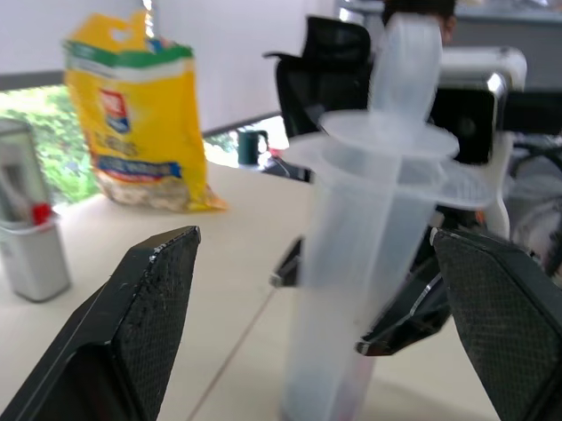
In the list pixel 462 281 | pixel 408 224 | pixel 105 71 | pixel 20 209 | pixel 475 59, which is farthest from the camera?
pixel 105 71

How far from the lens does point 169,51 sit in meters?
0.471

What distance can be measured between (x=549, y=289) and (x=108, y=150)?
561 millimetres

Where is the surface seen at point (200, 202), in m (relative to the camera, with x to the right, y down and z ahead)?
(-0.132, -0.013, 0.577)

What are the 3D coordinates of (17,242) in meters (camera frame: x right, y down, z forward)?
(-0.262, 0.032, 0.345)

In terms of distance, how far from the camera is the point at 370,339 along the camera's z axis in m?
0.106

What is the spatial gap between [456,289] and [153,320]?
0.069 meters

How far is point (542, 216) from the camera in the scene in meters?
0.211

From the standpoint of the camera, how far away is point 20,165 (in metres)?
0.336

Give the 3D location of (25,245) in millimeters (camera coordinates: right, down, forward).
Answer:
(-256, 35, 348)

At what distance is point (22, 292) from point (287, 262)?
14.44 inches

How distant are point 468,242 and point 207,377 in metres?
0.297

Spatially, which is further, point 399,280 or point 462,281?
point 399,280

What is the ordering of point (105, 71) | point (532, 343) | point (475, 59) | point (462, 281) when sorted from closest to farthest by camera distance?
point (532, 343) → point (462, 281) → point (475, 59) → point (105, 71)

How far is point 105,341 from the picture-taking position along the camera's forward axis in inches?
2.18

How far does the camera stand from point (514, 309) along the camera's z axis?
2.59 inches

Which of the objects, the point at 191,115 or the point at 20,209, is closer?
the point at 20,209

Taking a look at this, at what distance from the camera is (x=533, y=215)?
212mm

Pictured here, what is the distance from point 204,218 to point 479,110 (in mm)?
481

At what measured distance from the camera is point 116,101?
1.571 ft

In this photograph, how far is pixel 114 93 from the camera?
0.476 m

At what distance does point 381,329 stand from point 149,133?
0.472 meters
